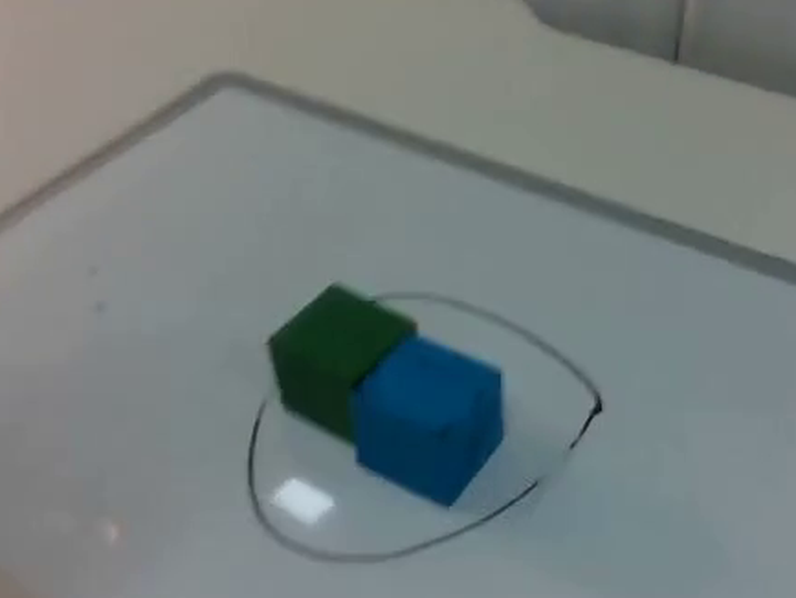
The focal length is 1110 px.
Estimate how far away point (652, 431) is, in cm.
53.3
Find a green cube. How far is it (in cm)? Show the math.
Position in the image: (327, 351)
Edges: (297, 412), (364, 298)
Size in the image = √((364 − 297)² + (412 − 298)²) = 132 px
Real size ≈ 6.3 cm
Depth = focal length × real size / size in the image = 1110 × 6.3 / 132 = 53.0 cm
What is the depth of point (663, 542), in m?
0.487
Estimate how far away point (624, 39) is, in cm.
83.6
